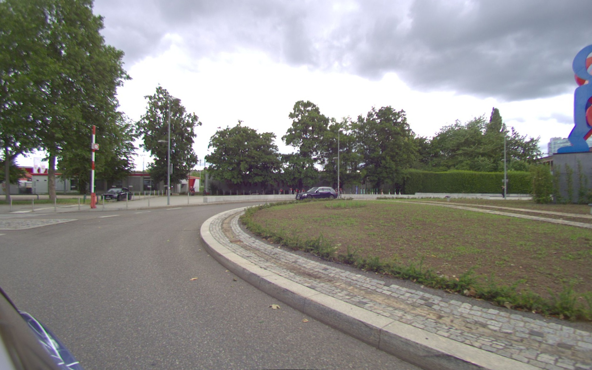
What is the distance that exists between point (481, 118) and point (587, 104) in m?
49.8

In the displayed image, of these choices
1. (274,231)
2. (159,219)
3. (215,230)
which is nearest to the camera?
(274,231)

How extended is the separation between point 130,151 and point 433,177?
4919 centimetres

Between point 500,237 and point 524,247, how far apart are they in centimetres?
98

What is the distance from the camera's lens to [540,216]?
1007 centimetres

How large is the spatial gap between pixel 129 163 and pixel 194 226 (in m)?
44.3

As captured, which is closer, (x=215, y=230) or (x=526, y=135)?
(x=215, y=230)

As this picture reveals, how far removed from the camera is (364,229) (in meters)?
8.14

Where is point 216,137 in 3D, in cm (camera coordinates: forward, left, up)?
(4852, 1179, 714)

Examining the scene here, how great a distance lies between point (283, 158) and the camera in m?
51.3

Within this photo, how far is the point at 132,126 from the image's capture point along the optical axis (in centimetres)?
5080

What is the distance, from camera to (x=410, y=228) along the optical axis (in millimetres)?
7866

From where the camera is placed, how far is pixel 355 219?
9920 mm

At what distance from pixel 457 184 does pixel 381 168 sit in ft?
43.2

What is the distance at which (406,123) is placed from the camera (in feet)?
166

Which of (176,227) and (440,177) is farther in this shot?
(440,177)

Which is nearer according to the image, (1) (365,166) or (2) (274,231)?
(2) (274,231)

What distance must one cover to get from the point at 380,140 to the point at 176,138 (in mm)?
31209

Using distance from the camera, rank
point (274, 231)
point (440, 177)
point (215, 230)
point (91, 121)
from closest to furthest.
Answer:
point (274, 231) → point (215, 230) → point (91, 121) → point (440, 177)

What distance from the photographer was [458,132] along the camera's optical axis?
58.4 meters

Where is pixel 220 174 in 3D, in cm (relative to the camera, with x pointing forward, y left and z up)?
(4638, 1065, 140)

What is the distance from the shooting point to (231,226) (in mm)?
11313

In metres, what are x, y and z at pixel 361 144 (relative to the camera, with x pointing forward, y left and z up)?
(54.57, -12.48, 6.78)
